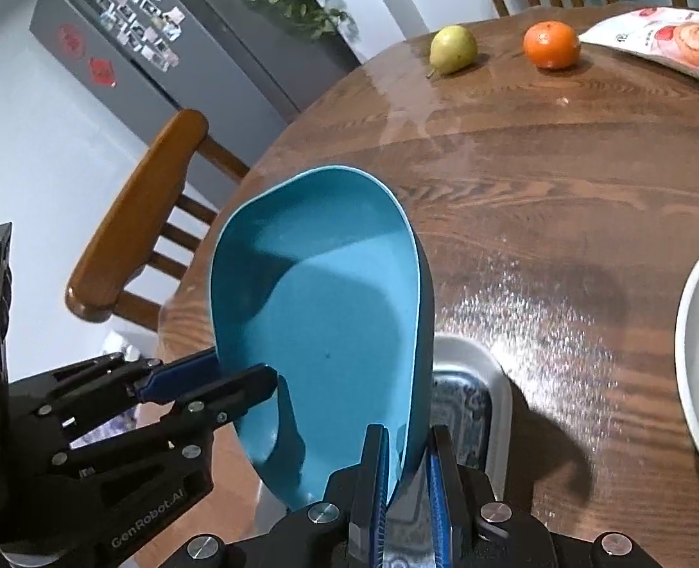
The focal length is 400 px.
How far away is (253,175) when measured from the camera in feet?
1.885

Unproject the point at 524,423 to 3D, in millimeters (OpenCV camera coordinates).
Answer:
(90, 71, 181)

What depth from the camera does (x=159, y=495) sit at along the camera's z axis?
104 mm

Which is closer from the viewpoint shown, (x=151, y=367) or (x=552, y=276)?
(x=151, y=367)

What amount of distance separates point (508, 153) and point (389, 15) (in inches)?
47.36

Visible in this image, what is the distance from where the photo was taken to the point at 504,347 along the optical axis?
0.212 metres

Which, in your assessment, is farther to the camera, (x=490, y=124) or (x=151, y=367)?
(x=490, y=124)

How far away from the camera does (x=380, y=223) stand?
0.491ft

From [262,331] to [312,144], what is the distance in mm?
390

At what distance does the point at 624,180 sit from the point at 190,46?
1.275 m

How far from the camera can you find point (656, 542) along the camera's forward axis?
0.355 ft

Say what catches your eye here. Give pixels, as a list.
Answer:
- grey fridge [107, 43]

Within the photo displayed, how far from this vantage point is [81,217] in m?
1.483

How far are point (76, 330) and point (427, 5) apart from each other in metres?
1.942

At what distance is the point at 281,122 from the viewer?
1.239 metres

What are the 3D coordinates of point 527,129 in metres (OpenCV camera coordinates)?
(0.150, -0.141, 0.305)

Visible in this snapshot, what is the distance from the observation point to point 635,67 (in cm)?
27.8
